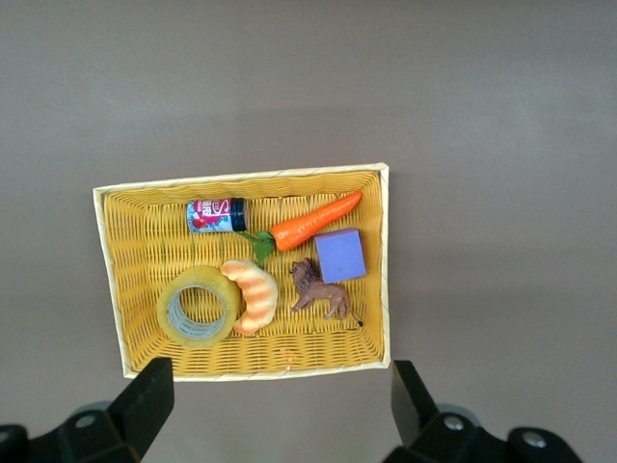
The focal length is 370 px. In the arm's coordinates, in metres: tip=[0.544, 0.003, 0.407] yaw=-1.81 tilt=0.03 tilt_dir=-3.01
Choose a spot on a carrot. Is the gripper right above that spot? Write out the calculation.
Carrot: at (292, 231)
Spot straight below the gripper: (297, 237)
Gap right in the image ≈ -0.007 m
Gap up in the image ≈ 0.007 m
Image right, in the arm's axes = (cos(yaw), sin(yaw)) = (cos(-1.81), sin(-1.81)) = (-0.237, -0.972)
Image up, in the arm's axes = (-sin(yaw), cos(yaw)) = (0.972, -0.237)
Move = gap right × image right + gap up × image up = -0.007 × (-0.237, -0.972) + 0.007 × (0.972, -0.237) = (0.008, 0.005) m
Goal = tip + move = (0.544, 0.003) + (0.008, 0.005) = (0.552, 0.008) m
Length of the move = √(0.008² + 0.005²) = 0.009 m
Lined up (within 0.02 m)? 0.009 < 0.02, so yes
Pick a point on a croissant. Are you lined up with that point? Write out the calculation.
Croissant: at (257, 285)
Spot straight below the gripper: (297, 237)
Gap right in the image ≈ -0.058 m
Gap up in the image ≈ -0.069 m
Image right, in the arm's axes = (cos(yaw), sin(yaw)) = (cos(-1.81), sin(-1.81)) = (-0.237, -0.972)
Image up, in the arm's axes = (-sin(yaw), cos(yaw)) = (0.972, -0.237)
Move = gap right × image right + gap up × image up = -0.058 × (-0.237, -0.972) + (-0.069) × (0.972, -0.237) = (-0.053, 0.073) m
Goal = tip + move = (0.544, 0.003) + (-0.053, 0.073) = (0.491, 0.076) m
Length of the move = √((-0.053)² + 0.073²) = 0.090 m
Lined up (within 0.02 m)? 0.090 ≥ 0.02, so no
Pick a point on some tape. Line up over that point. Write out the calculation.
Tape: at (194, 335)
Spot straight below the gripper: (297, 237)
Gap right in the image ≈ -0.153 m
Gap up in the image ≈ -0.142 m
Image right, in the arm's axes = (cos(yaw), sin(yaw)) = (cos(-1.81), sin(-1.81)) = (-0.237, -0.972)
Image up, in the arm's axes = (-sin(yaw), cos(yaw)) = (0.972, -0.237)
Move = gap right × image right + gap up × image up = -0.153 × (-0.237, -0.972) + (-0.142) × (0.972, -0.237) = (-0.102, 0.182) m
Goal = tip + move = (0.544, 0.003) + (-0.102, 0.182) = (0.442, 0.185) m
Length of the move = √((-0.102)² + 0.182²) = 0.209 m
Lined up to begin with (within 0.02 m)? 0.209 ≥ 0.02, so no
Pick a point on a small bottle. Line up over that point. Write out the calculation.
Small bottle: at (224, 214)
Spot straight below the gripper: (297, 237)
Gap right in the image ≈ -0.099 m
Gap up in the image ≈ 0.035 m
Image right, in the arm's axes = (cos(yaw), sin(yaw)) = (cos(-1.81), sin(-1.81)) = (-0.237, -0.972)
Image up, in the arm's axes = (-sin(yaw), cos(yaw)) = (0.972, -0.237)
Move = gap right × image right + gap up × image up = -0.099 × (-0.237, -0.972) + 0.035 × (0.972, -0.237) = (0.057, 0.088) m
Goal = tip + move = (0.544, 0.003) + (0.057, 0.088) = (0.601, 0.091) m
Length of the move = √(0.057² + 0.088²) = 0.105 m
Lined up to begin with (within 0.02 m)? 0.105 ≥ 0.02, so no
